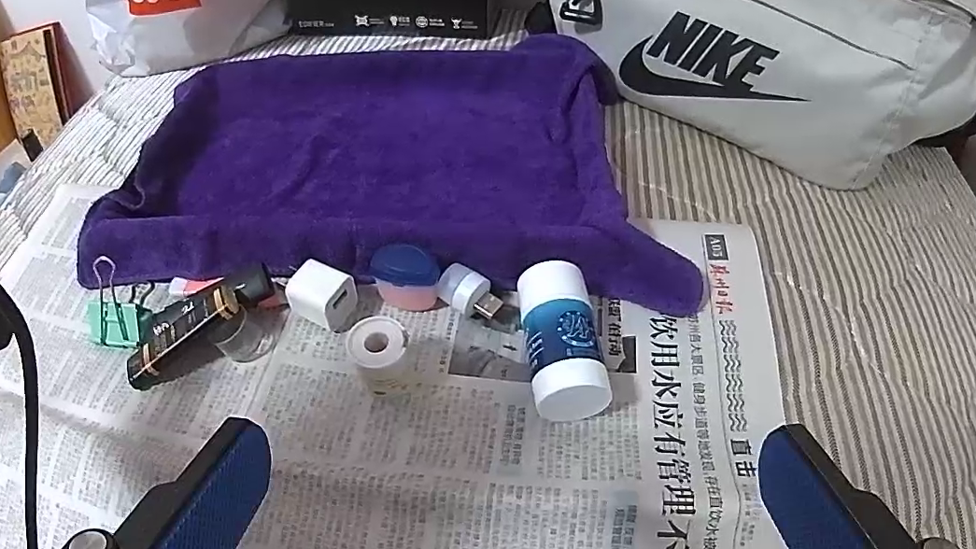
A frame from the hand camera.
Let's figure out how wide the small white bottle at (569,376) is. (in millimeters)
34 mm
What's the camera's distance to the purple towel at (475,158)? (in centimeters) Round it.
40 cm
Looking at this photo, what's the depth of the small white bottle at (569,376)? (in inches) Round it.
10 in
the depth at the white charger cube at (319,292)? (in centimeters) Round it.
29 cm
